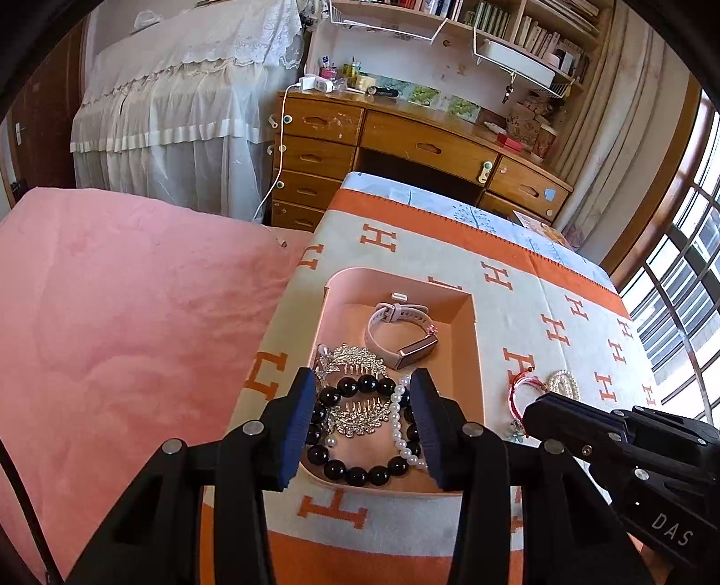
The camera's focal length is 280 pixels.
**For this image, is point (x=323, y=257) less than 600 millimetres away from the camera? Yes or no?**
yes

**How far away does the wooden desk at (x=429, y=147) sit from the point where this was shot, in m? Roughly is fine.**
0.88 metres

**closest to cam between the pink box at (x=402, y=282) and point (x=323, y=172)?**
the pink box at (x=402, y=282)

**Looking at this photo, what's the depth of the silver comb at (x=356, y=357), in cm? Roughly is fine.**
22 centimetres

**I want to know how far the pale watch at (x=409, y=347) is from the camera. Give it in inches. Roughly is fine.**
9 inches

